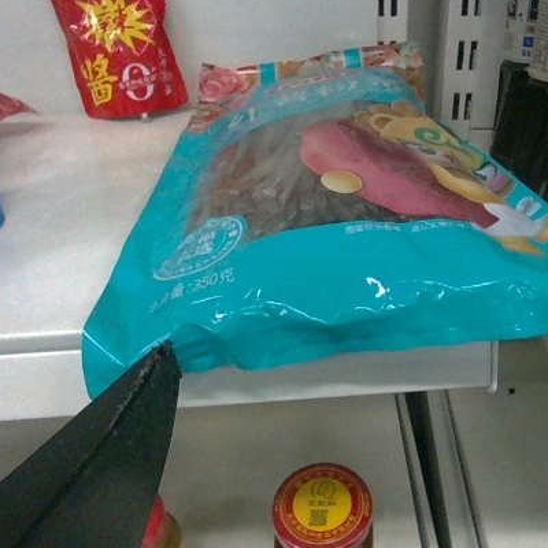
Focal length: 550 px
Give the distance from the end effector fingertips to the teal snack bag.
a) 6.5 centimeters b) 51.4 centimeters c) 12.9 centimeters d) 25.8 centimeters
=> c)
